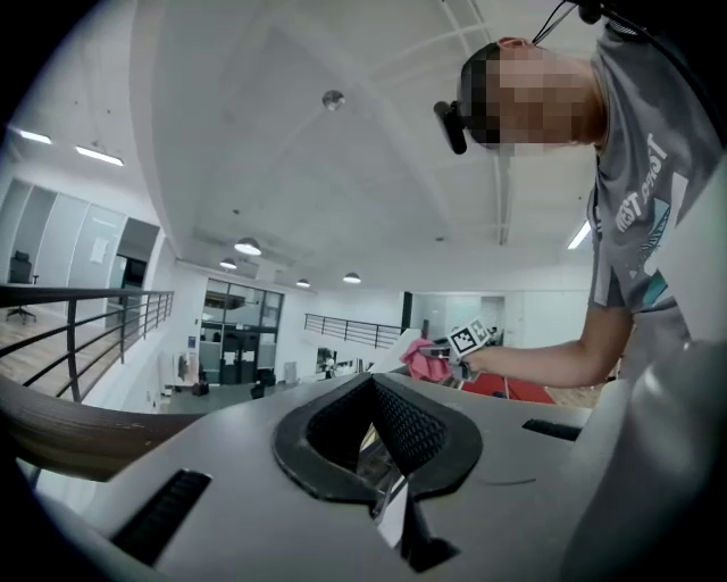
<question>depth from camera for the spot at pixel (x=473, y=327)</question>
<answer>Approx. 412 mm.</answer>
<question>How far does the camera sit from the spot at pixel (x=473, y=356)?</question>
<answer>Approx. 391 mm.</answer>
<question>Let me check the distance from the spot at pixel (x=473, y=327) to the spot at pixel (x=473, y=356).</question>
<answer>Approx. 74 mm.</answer>
